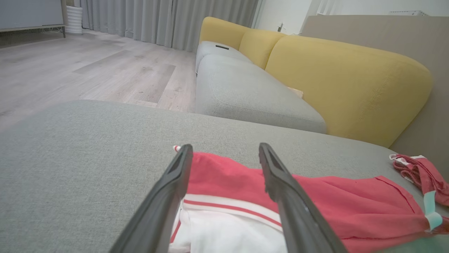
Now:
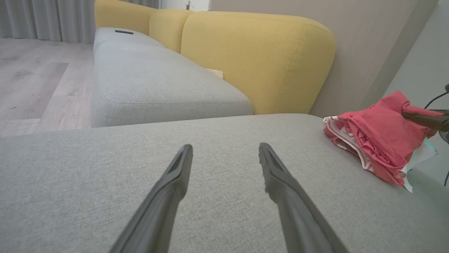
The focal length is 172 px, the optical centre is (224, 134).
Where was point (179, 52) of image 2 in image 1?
[264, 68]
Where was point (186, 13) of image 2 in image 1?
[278, 35]
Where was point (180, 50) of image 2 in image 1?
[265, 67]
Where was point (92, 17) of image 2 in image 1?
[197, 31]
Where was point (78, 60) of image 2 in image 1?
[182, 65]
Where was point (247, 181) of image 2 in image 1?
[317, 172]
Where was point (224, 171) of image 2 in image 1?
[301, 162]
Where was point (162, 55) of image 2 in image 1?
[252, 71]
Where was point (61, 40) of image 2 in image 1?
[171, 47]
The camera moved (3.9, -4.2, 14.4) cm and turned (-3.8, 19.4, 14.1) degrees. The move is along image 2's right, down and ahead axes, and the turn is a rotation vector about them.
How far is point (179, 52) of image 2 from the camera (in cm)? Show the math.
Match in image 1: (264, 68)
Lens distortion: small
Without the rotation = (264, 68) rotated by (3.8, -19.4, -14.1) degrees = (187, 54)
Disparity in x = 187 - 179 = 8 px, too small to triangulate
Depth ≈ 149.1 cm
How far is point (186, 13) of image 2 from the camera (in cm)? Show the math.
Match in image 1: (278, 35)
Lens distortion: small
Without the rotation = (278, 35) rotated by (3.8, -19.4, -14.1) degrees = (192, 19)
Disparity in x = 192 - 186 = 6 px, too small to triangulate
Depth ≈ 142.1 cm
